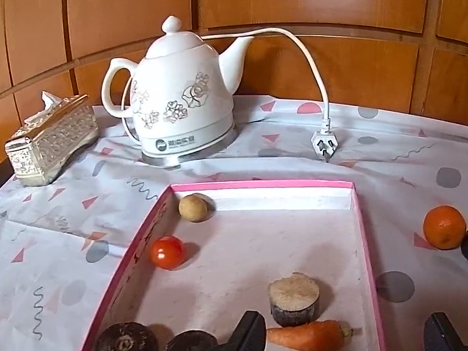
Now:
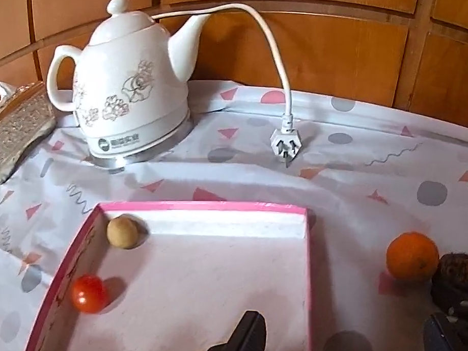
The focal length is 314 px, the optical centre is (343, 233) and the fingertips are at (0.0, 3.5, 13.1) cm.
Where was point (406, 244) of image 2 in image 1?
[440, 214]
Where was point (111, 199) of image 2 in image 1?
[179, 184]
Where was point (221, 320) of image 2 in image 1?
[290, 266]
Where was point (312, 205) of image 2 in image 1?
[354, 186]
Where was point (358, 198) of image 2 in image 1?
[389, 182]
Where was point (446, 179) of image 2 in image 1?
[459, 166]
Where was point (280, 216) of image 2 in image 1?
[331, 190]
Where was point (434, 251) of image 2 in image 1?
[462, 220]
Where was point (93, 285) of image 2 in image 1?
[172, 243]
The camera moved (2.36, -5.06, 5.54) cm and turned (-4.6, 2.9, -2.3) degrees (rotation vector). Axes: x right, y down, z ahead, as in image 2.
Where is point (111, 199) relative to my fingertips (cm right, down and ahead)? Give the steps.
Match in image 1: (179, 184)
Lens distortion: noticeable, but triangulation still works here
With the camera's turn undone = (179, 184) rotated by (4.6, -2.9, 2.3) degrees = (158, 149)
Parallax in y = 149 - 199 = -50 px
Pixels from centre = 149 - 233 = -84 px
Depth = (focal length · move down - pixels from centre · move ahead) / parallax = (314 · (-5.06) - (-84) · 5.54) / (-50) = (-1588.84 - (-465.36)) / (-50) = -1123.48 / (-50) = 22.5 cm
Right of the camera ≈ -21.0 cm
Down from the camera ≈ -3.0 cm
Offset = (right, down, depth) - fingertips = (-21.0, -3.0, 22.5) - (0.0, 3.5, 13.1) = (-21.0, -6.5, 9.4) cm
Is that point where the fingertips would close? no
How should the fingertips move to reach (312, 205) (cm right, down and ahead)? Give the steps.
Match in image 1: (354, 186)
Lens distortion: small
With the camera's turn undone = (354, 186) rotated by (4.6, -2.9, 2.3) degrees = (341, 160)
Parallax in y = 160 - 205 = -45 px
Pixels from centre = 160 - 233 = -73 px
Depth = (focal length · move down - pixels from centre · move ahead) / parallax = (314 · (-5.06) - (-73) · 5.54) / (-45) = (-1588.84 - (-404.42)) / (-45) = -1184.42 / (-45) = 26.3 cm
Right of the camera = (x - centre x) · depth / focal length = (312 - 343) · 26.3 / 314 = -2.6 cm
Down from the camera = (y - centre y) · depth / focal length = (205 - 233) · 26.3 / 314 = -2.3 cm
Offset = (right, down, depth) - fingertips = (-2.6, -2.3, 26.3) - (0.0, 3.5, 13.1) = (-2.6, -5.8, 13.2) cm
Is that point where the fingertips would close? no
